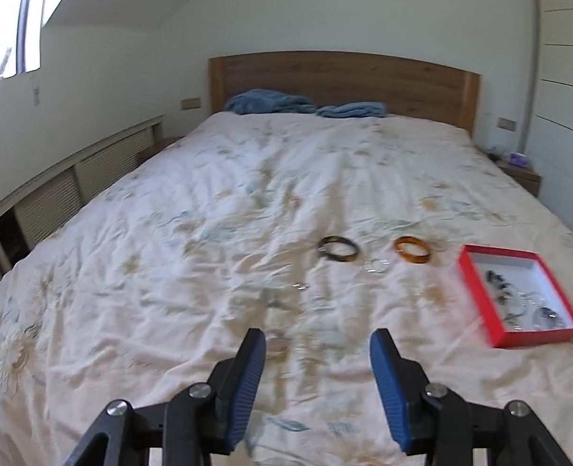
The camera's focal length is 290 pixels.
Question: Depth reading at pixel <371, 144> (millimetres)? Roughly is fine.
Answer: roughly 1182 mm

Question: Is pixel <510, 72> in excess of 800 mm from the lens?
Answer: yep

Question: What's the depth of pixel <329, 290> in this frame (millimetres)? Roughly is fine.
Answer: roughly 448 mm

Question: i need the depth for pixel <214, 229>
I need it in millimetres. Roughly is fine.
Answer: roughly 580 mm

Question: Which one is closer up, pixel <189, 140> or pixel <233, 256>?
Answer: pixel <233, 256>

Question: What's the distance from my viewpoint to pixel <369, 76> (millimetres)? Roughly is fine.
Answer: roughly 1645 mm

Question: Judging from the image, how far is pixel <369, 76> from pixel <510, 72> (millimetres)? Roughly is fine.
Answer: roughly 1107 mm

